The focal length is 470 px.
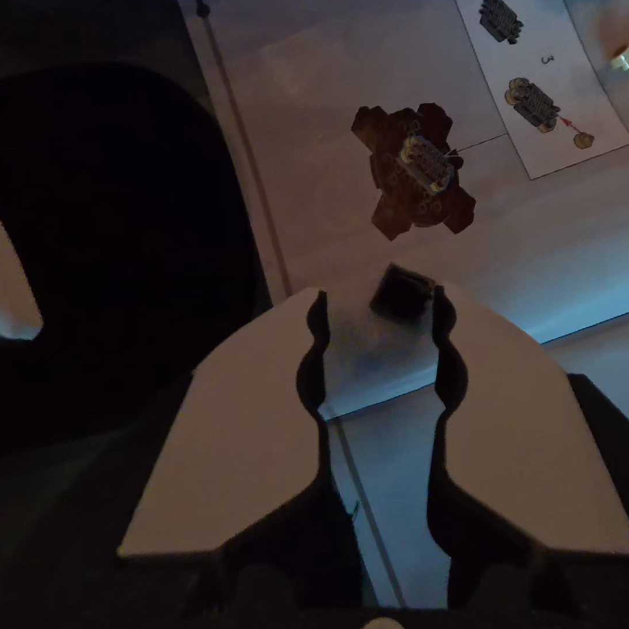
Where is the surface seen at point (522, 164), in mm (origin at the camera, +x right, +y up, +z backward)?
(70, 50, -147)

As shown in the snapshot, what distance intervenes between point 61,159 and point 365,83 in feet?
0.350

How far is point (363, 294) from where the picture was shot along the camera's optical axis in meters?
0.156

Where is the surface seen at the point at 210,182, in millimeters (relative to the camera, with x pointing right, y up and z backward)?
(-33, 45, -169)

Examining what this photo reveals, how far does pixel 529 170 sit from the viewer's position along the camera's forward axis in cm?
14.5

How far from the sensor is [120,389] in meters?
0.168

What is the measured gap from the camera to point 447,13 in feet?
0.529

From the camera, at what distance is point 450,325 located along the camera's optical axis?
10.7cm

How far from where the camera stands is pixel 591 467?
6.7cm

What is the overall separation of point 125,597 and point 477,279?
0.405 ft

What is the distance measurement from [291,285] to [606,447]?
4.46 inches

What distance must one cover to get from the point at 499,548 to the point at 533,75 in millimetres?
154

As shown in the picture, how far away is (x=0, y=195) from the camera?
0.179 m

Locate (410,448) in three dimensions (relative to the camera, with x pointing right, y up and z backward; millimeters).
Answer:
(33, -45, -150)

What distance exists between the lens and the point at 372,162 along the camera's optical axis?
16.2cm

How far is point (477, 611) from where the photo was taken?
0.052 m
